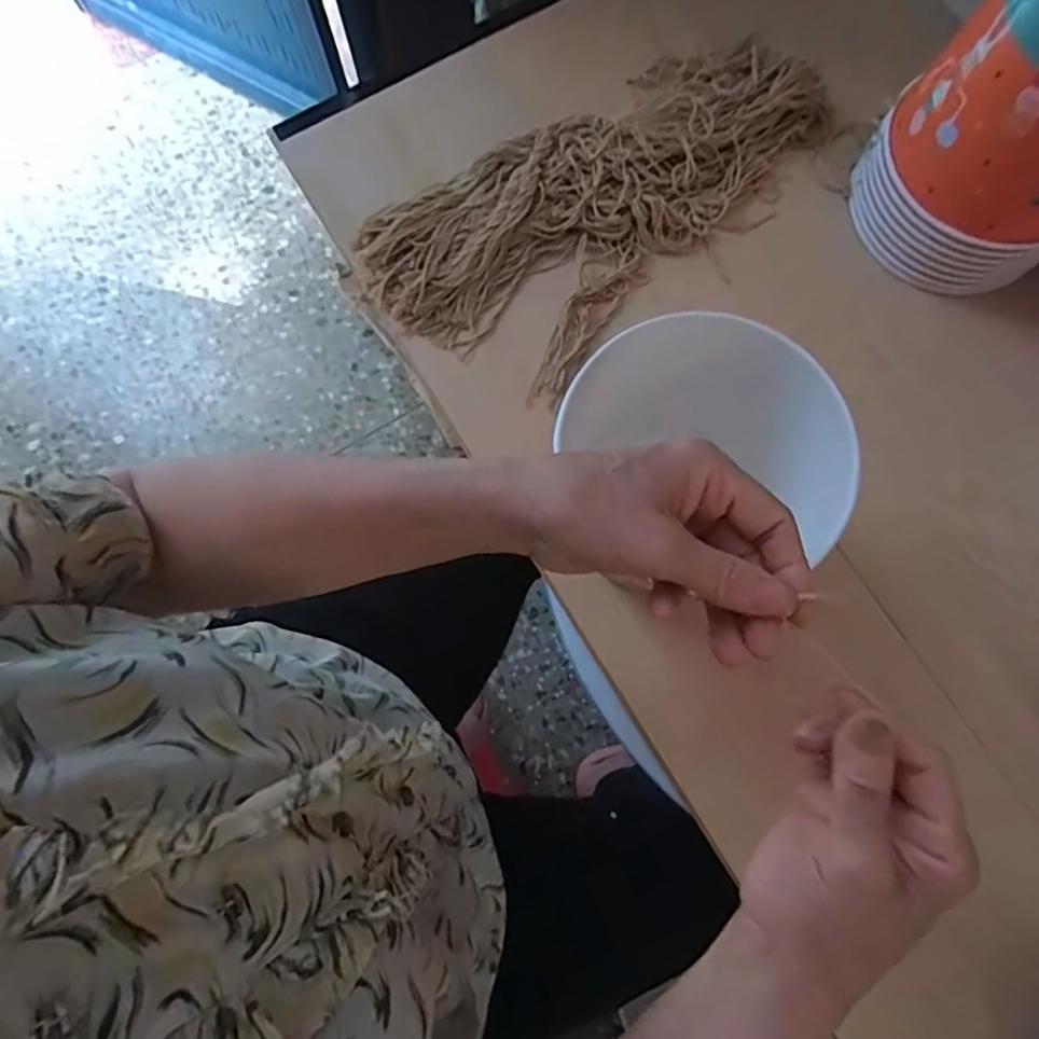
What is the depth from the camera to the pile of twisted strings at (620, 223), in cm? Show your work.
Opposite edges: (443, 350), (753, 39)
Physical size across the view ≈ 35.9 cm
Size in pixels = √((753 - 443)² + (350 - 39)²) = 439 px
Focal length ≈ 640 px
Distance = focal length × physical size / size in pixels = 640 × 35.9 / 439 = 52.3 cm
